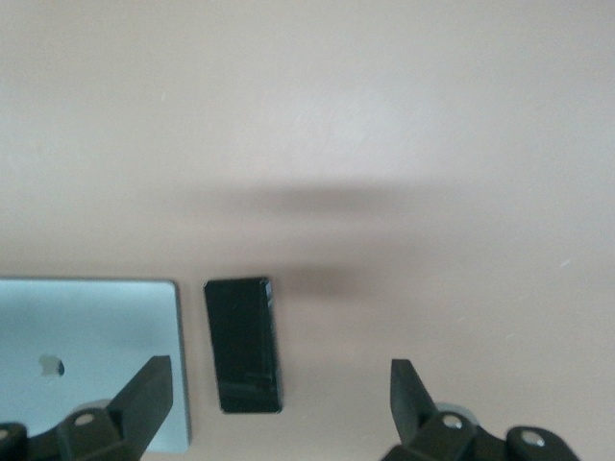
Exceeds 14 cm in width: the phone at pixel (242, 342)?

no

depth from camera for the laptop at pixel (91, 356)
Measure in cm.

42.4 cm

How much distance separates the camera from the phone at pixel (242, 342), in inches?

16.1 in

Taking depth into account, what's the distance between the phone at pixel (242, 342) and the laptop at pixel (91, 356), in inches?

7.1 in

